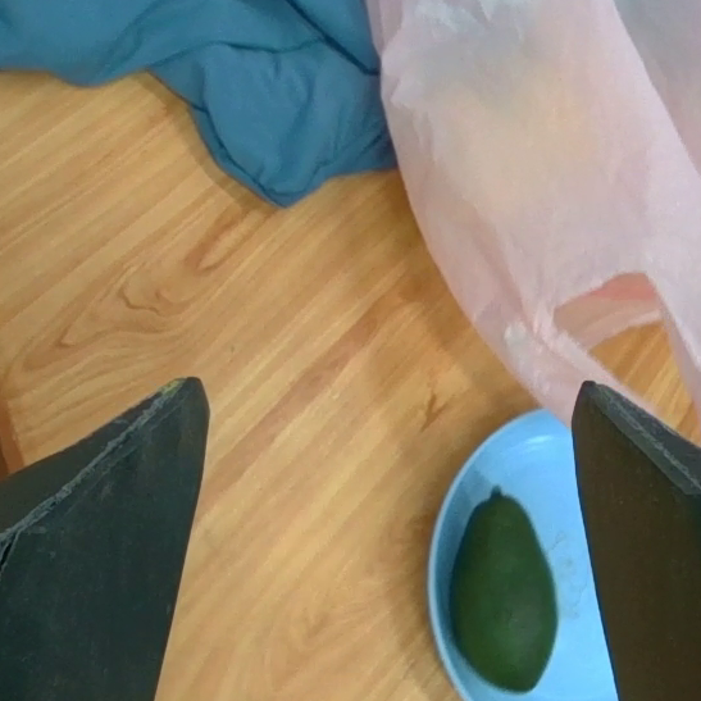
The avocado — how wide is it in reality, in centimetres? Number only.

5.7

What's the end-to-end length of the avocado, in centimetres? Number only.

9.9

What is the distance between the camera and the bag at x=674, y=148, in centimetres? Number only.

40.5

